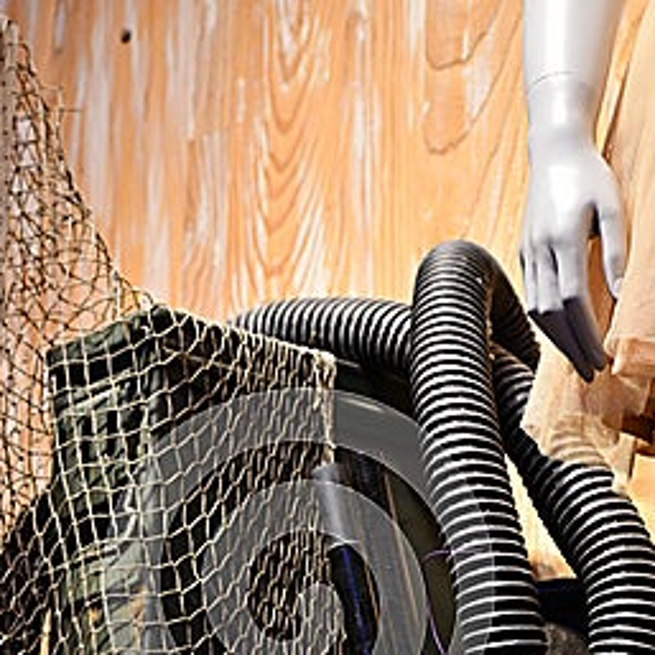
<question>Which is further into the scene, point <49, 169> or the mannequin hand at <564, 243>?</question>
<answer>It's point <49, 169>.</answer>
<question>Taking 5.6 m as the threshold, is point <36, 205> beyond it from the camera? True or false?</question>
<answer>false</answer>
